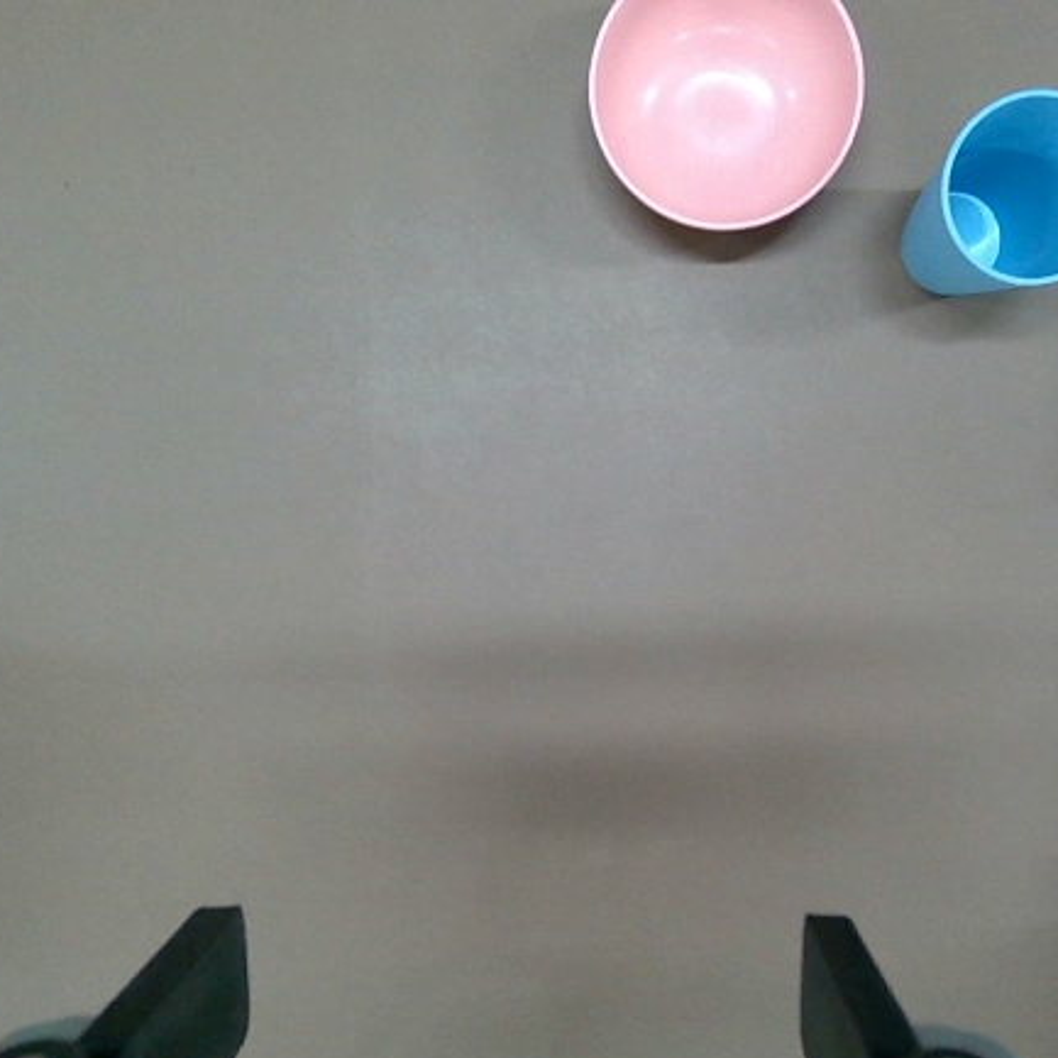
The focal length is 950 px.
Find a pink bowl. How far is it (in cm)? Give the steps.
Location: (726, 103)
Endpoints: (592, 114), (858, 114)
Apparent span = 858 - 592 = 266 px
Physical span ~ 13.3 cm
Depth = focal length * physical span / apparent span = 950 * 13.3 / 266 = 47.5 cm
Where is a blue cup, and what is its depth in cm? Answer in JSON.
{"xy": [1025, 201], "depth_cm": 48.4}
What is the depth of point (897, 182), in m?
0.52
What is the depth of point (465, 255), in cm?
52.6
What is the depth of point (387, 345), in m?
0.53
